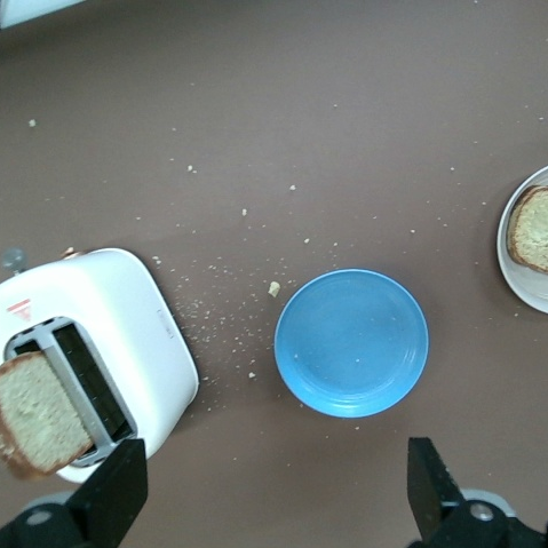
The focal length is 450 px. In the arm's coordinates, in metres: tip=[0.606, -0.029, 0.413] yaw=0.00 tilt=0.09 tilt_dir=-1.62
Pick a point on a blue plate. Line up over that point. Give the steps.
Blue plate: pixel (352, 340)
Spot straight below the gripper: (299, 270)
Error right in the image ≈ 0.068 m
Error up in the image ≈ -0.094 m
Image right, in the arm's axes = (cos(yaw), sin(yaw)) = (cos(0.00), sin(0.00)) = (1.000, 0.000)
Image up, in the arm's axes = (-sin(yaw), cos(yaw)) = (0.000, 1.000)
Move = error right * image right + error up * image up = 0.068 * (1.000, 0.000) + (-0.094) * (0.000, 1.000) = (0.068, -0.094) m
Target = tip + move = (0.606, -0.029) + (0.068, -0.094) = (0.674, -0.123) m
Length of the move = sqrt(0.068^2 + (-0.094)^2) = 0.116 m
Lined up before the move (within 0.02 m)? 0.116 >= 0.02, so no
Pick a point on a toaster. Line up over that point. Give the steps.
Toaster: pixel (90, 309)
Spot straight below the gripper: (299, 270)
Error right in the image ≈ -0.195 m
Error up in the image ≈ -0.007 m
Image right, in the arm's axes = (cos(yaw), sin(yaw)) = (cos(0.00), sin(0.00)) = (1.000, 0.000)
Image up, in the arm's axes = (-sin(yaw), cos(yaw)) = (0.000, 1.000)
Move = error right * image right + error up * image up = -0.195 * (1.000, 0.000) + (-0.007) * (0.000, 1.000) = (-0.195, -0.007) m
Target = tip + move = (0.606, -0.029) + (-0.195, -0.007) = (0.411, -0.036) m
Length of the move = sqrt((-0.195)^2 + (-0.007)^2) = 0.195 m
Lined up before the move (within 0.02 m)? 0.195 >= 0.02, so no
